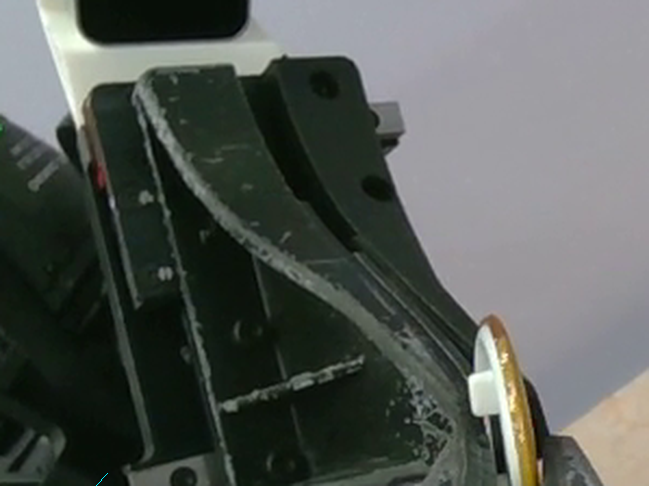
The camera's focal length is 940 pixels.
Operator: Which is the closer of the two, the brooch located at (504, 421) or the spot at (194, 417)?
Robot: The brooch located at (504, 421).
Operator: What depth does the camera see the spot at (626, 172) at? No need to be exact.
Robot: ~72 centimeters.
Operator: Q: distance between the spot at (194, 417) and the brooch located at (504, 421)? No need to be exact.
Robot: ~10 centimeters.
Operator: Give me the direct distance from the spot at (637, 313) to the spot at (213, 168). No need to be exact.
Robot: ~62 centimeters.
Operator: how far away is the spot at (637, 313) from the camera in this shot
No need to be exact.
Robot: ~75 centimeters.
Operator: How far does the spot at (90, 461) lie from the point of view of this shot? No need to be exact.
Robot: ~31 centimeters.
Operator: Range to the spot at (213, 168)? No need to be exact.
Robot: ~21 centimeters.
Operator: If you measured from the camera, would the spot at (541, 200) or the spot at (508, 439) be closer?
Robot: The spot at (508, 439).
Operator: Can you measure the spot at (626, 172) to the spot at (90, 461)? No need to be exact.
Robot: ~53 centimeters.
